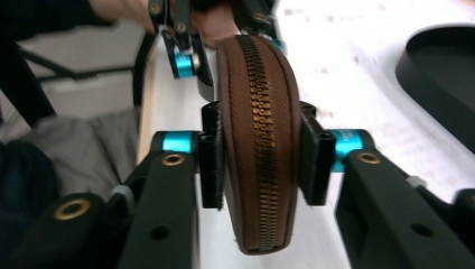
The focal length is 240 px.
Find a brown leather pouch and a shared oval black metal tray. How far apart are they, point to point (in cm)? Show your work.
Brown leather pouch: at (258, 94), depth ≈ 8.6 cm
Shared oval black metal tray: at (436, 65), depth ≈ 29.1 cm
Difference across the image ≈ 24.2 cm
Depth difference = 29.1 - 8.6 = 20.5 cm
Total distance = sqrt(difference across the image^2 + depth difference^2) = sqrt(24.2^2 + 20.5^2) = 31.7 cm
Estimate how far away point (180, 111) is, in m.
0.264
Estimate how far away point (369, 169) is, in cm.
6.8
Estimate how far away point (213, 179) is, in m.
0.081
